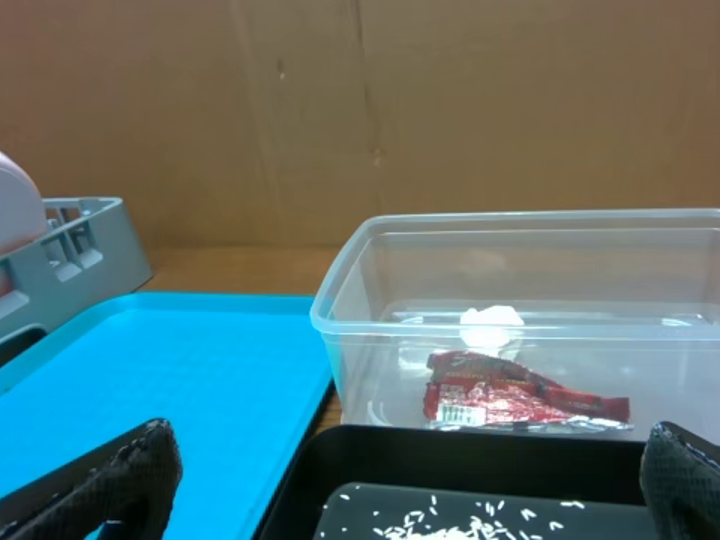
Input: Need the left-right offset of the tray at (x=207, y=360) wrt the fingertips. [cm]
Output: Just about 18.4 cm to the left.
Input: Moving forward 70 cm along where it's aimed, does the hand stay short of the tray at (x=207, y=360)?
Output: no
